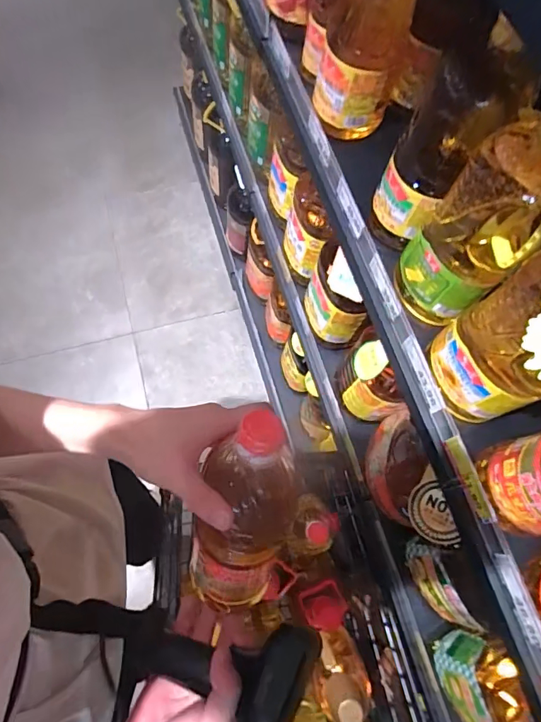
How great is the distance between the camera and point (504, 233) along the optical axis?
0.493m

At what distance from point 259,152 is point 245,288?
0.472 m

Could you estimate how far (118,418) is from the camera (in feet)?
1.148

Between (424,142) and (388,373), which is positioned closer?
(424,142)

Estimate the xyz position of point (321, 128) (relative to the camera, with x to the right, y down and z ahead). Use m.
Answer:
(0.075, -0.357, 0.686)

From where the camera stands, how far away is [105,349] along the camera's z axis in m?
1.489

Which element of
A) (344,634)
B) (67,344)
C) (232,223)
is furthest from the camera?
(67,344)

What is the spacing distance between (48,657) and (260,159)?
3.397 feet

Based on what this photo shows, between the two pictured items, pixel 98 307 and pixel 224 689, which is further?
pixel 98 307

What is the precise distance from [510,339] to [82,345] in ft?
4.495

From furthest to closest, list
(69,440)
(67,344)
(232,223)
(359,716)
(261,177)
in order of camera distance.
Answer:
(67,344) → (232,223) → (261,177) → (359,716) → (69,440)

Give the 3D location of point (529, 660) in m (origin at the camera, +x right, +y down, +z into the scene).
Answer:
(0.273, 0.318, 0.507)

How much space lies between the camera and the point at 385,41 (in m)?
0.566

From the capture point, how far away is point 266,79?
100.5cm

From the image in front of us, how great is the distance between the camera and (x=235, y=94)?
3.593 feet

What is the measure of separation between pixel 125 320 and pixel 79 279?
9.89 inches

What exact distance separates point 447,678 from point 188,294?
47.68 inches

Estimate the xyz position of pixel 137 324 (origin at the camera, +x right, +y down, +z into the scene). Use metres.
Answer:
(-0.464, -0.128, 1.501)

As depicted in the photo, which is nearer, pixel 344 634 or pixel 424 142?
pixel 424 142

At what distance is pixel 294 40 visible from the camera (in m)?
0.776

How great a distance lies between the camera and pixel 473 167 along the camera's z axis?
46.0cm

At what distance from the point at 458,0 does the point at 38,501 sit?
801mm

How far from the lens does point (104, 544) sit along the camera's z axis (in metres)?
0.489
